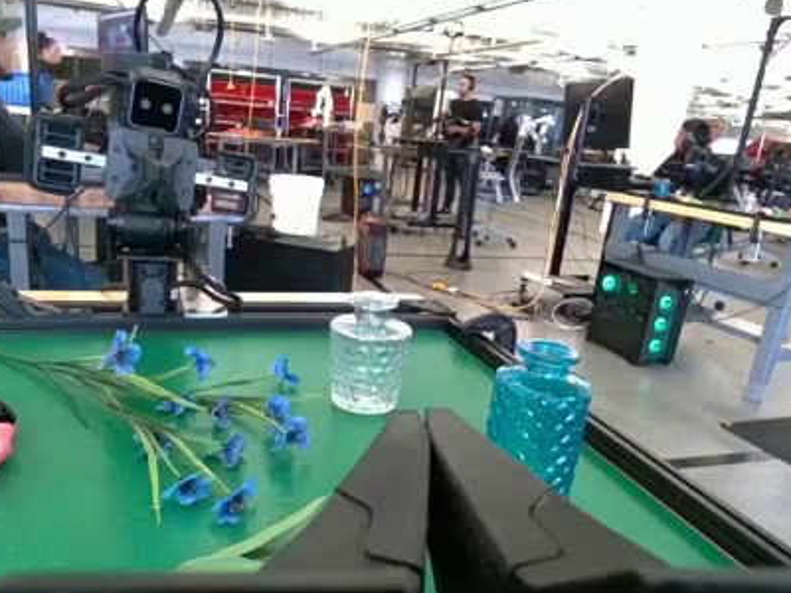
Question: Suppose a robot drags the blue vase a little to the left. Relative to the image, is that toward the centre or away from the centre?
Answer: toward the centre

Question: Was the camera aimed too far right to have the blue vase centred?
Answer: no

